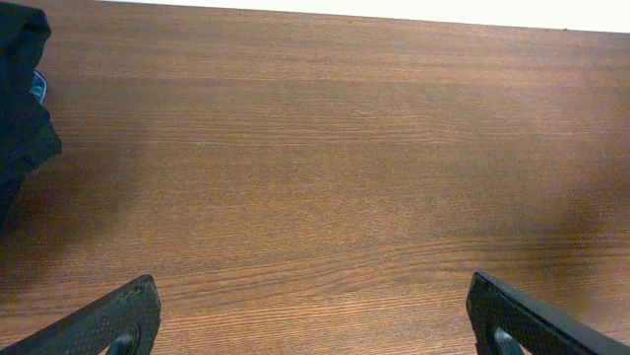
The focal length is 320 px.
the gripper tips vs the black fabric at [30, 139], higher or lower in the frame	Lower.
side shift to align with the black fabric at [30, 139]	Left by 23.1cm.
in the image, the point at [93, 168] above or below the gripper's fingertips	Above.
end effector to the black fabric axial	17.1cm.
